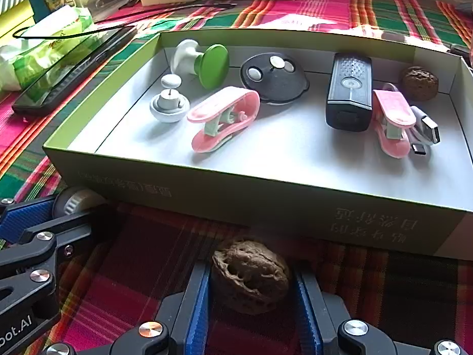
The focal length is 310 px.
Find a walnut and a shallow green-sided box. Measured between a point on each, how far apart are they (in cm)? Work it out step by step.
Walnut: at (249, 277), depth ~ 10.6 cm
Shallow green-sided box: at (379, 196), depth ~ 10.5 cm
Difference across the image ~ 5.4 cm
Depth difference = 10.6 - 10.5 = 0.1 cm
Total distance = sqrt(difference across the image**2 + depth difference**2) = sqrt(5.4**2 + 0.1**2) = 5.4 cm
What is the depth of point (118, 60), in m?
0.288
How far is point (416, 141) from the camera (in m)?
0.162
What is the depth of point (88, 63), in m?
0.286
